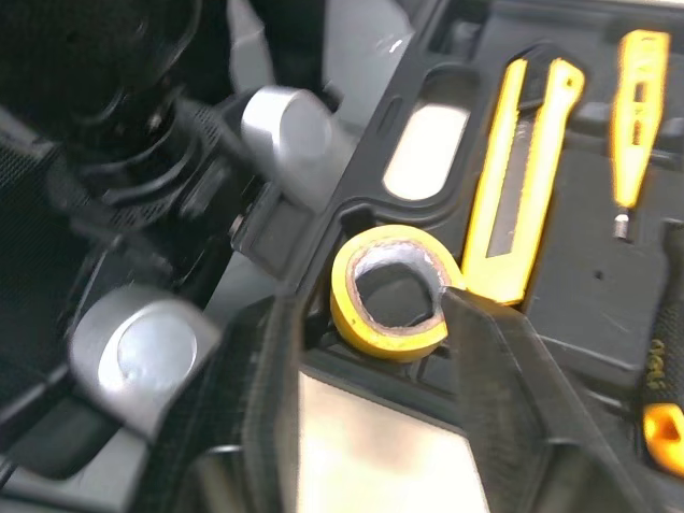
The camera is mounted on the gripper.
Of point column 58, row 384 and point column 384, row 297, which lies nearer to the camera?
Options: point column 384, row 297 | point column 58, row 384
point column 384, row 297
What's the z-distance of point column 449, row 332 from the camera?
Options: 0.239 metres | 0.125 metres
0.125 metres
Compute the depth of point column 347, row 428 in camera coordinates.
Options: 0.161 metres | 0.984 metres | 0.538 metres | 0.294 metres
0.161 metres
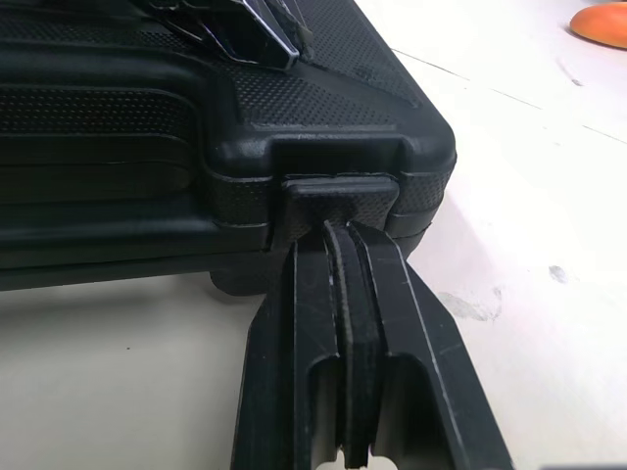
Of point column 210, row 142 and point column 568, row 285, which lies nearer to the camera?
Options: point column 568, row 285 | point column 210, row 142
point column 210, row 142
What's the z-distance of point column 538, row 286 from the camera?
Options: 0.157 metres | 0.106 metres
0.157 metres
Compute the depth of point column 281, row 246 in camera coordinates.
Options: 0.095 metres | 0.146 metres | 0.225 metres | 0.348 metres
0.095 metres
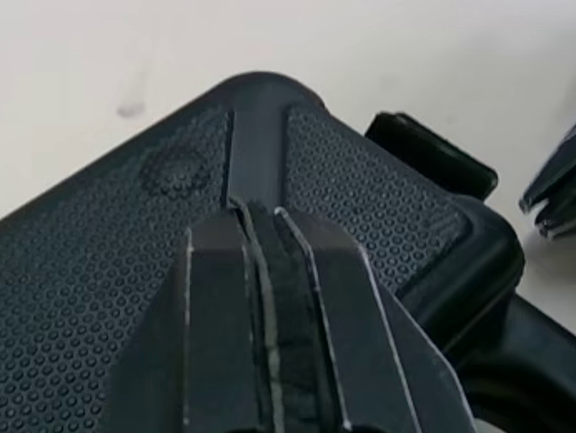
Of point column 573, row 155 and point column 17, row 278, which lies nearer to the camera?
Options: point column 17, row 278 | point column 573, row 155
point column 17, row 278
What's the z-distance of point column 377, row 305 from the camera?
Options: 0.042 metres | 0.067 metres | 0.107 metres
0.067 metres
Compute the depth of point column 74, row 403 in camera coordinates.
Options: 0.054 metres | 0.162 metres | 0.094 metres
0.094 metres
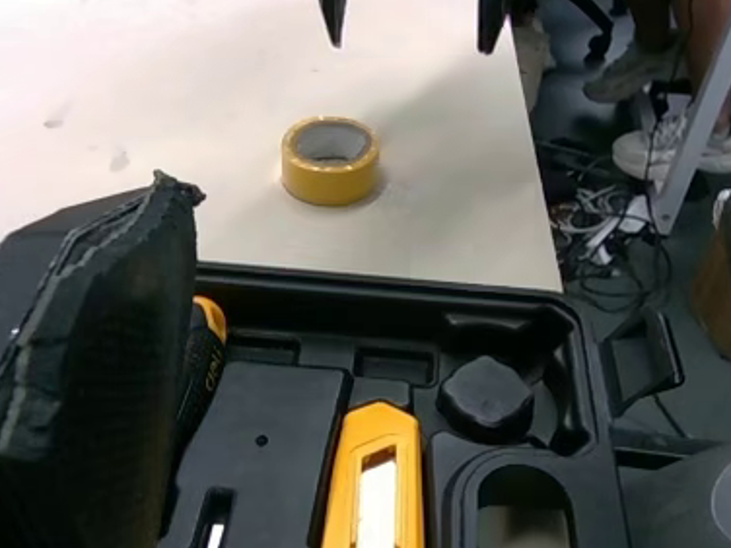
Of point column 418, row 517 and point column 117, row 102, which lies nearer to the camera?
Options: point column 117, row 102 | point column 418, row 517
point column 418, row 517
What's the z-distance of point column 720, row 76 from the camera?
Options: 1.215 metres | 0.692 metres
1.215 metres
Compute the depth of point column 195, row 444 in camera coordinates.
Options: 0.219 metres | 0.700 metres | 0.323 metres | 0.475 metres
0.219 metres
